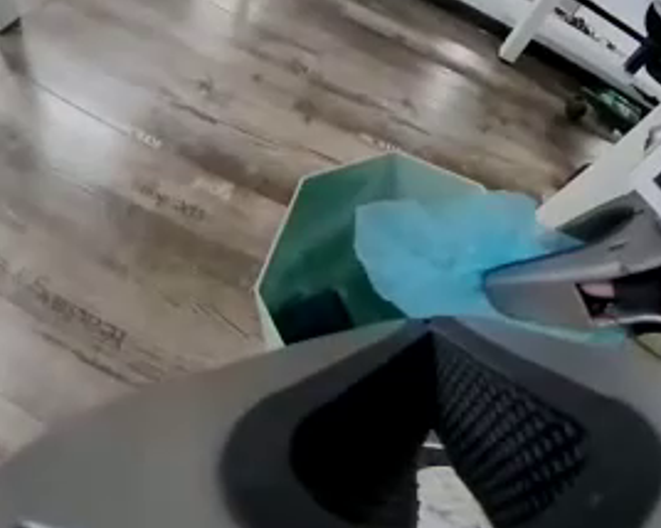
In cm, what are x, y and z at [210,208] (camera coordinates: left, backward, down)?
(17.1, -53.4, -7.2)

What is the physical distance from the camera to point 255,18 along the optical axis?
2.279ft

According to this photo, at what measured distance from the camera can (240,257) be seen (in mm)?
522

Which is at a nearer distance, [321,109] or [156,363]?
[156,363]

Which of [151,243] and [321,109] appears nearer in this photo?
[151,243]

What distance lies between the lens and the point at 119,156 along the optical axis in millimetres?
521

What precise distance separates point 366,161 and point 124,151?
424 mm

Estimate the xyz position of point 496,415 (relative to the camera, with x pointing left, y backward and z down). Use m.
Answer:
(-0.035, -0.081, 0.036)

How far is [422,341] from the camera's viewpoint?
0.345ft

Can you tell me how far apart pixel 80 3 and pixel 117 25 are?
0.12 metres

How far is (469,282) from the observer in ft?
0.65

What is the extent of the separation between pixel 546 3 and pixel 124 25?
3.416 ft

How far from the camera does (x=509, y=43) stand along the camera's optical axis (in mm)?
851

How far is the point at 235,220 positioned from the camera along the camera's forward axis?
21.19 inches

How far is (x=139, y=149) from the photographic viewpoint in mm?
534

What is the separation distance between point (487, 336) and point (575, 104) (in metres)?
1.09

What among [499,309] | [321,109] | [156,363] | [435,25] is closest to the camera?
[499,309]

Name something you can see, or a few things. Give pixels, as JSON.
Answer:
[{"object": "bin", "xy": [316, 270]}, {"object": "small white scrap", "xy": [452, 521]}]
